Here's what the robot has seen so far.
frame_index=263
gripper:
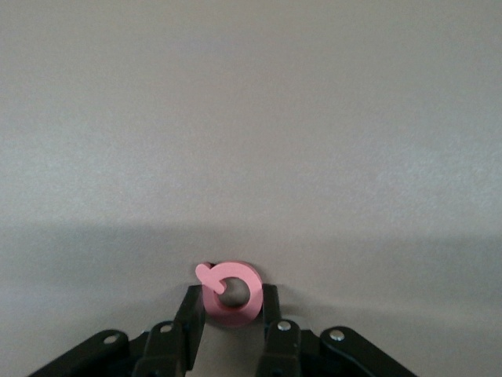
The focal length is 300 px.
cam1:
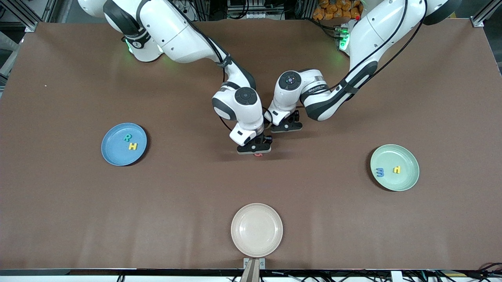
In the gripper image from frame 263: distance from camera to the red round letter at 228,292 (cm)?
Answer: 16.0 cm
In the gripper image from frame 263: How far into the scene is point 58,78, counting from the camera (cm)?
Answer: 18.4 cm
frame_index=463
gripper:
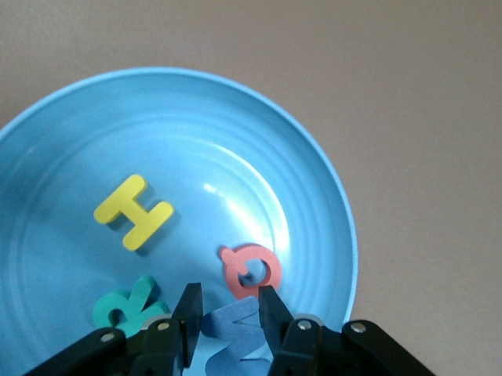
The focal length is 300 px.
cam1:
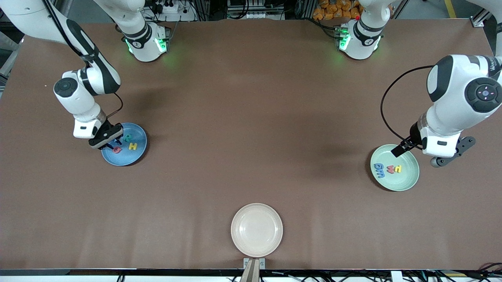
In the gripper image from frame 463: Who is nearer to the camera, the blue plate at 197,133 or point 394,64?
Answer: the blue plate at 197,133
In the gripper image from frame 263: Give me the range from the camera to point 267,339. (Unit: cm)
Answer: 10.9 cm
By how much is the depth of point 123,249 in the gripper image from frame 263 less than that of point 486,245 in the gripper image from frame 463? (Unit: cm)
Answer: 3.8 cm
